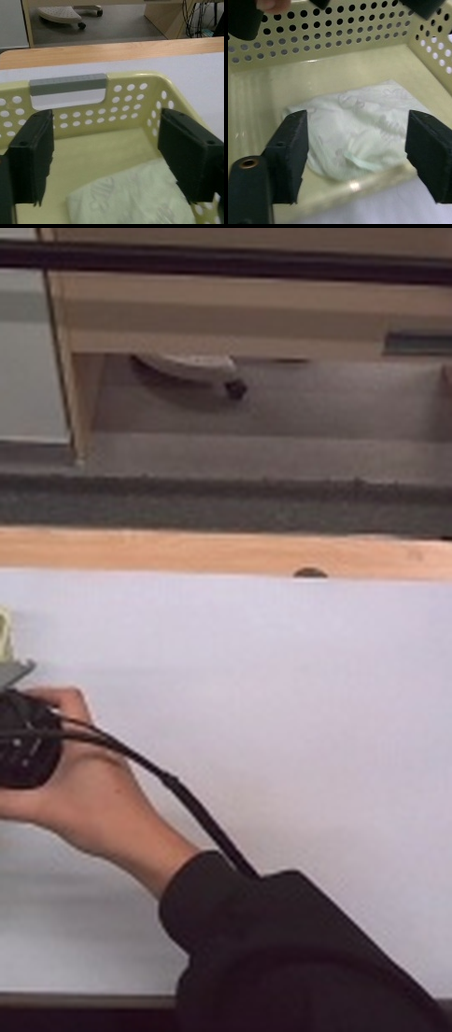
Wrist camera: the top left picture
Does point (42, 29) fall at a range of less than 0.84 metres from the camera?
1. No
2. Yes
Answer:
1. No
Which lies at a shorter distance from the camera: the cloth at pixel (126, 198) or point (218, 170)?
1. the cloth at pixel (126, 198)
2. point (218, 170)
Answer:
2. point (218, 170)
How far into the scene is point (42, 73), counting from the camera?
1. 0.160 metres
2. 0.323 metres
3. 0.652 metres
4. 0.080 metres
Answer:
2. 0.323 metres
How far away does point (162, 69) sit from the point where this was shot?
1. 0.231 metres
2. 0.382 metres
Answer:
2. 0.382 metres
